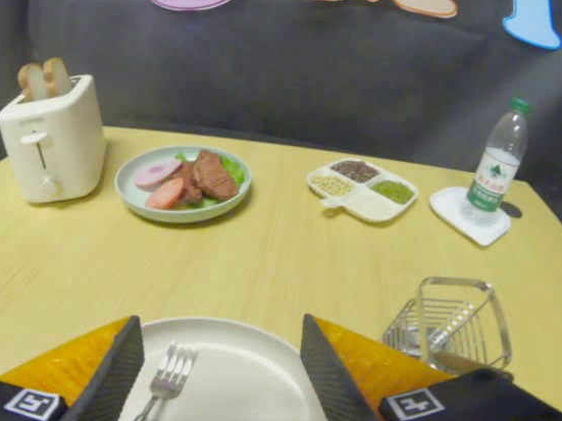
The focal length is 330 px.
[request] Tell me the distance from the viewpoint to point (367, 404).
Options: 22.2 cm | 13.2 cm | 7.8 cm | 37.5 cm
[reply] 7.8 cm
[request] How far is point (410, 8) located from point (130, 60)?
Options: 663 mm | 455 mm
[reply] 663 mm
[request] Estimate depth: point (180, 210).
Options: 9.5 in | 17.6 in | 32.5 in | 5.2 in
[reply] 17.6 in
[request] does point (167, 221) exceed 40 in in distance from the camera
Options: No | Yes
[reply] No
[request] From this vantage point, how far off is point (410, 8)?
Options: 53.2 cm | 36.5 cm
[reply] 53.2 cm
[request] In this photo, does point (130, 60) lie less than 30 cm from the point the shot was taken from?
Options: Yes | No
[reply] No
